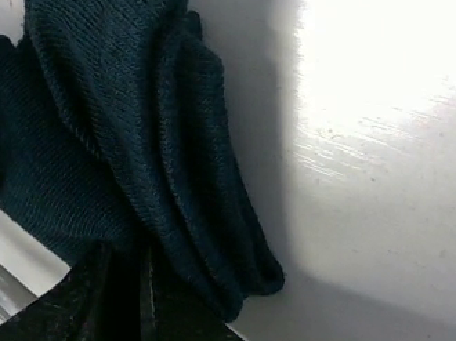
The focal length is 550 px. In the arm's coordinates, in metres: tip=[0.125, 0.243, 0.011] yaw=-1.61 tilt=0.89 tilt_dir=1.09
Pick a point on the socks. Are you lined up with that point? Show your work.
Socks: pixel (112, 148)
Where the gripper would land if lowered straight down: (149, 237)
Error right in the image: about 0.003 m
Error up in the image: about 0.034 m
Image right, in the arm's axes = (cos(yaw), sin(yaw)) = (cos(-1.61), sin(-1.61)) = (-0.039, -0.999)
Image up, in the arm's axes = (-sin(yaw), cos(yaw)) = (0.999, -0.039)
Move = error right * image right + error up * image up = 0.003 * (-0.039, -0.999) + 0.034 * (0.999, -0.039) = (0.034, -0.004) m
Goal = tip + move = (0.125, 0.243) + (0.034, -0.004) = (0.159, 0.239) m
Length of the move = sqrt(0.034^2 + (-0.004)^2) = 0.034 m
Lined up (within 0.02 m)? 0.034 >= 0.02, so no
